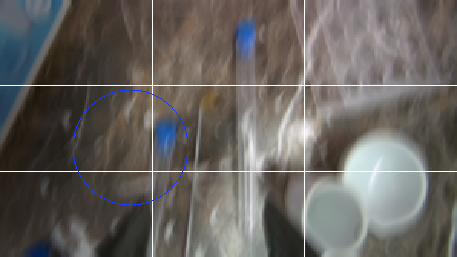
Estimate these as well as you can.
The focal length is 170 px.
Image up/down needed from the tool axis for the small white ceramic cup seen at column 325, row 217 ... Down
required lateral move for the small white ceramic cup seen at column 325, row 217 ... Right
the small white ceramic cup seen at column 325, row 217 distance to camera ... 12.6 centimetres
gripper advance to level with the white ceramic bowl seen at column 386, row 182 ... 3.4 centimetres
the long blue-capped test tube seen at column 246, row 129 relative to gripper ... Right 3.5 centimetres, up 0.8 centimetres, forward 6.2 centimetres
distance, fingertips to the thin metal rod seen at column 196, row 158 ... 4.9 centimetres
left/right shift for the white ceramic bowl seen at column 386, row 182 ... Right 14.4 centimetres
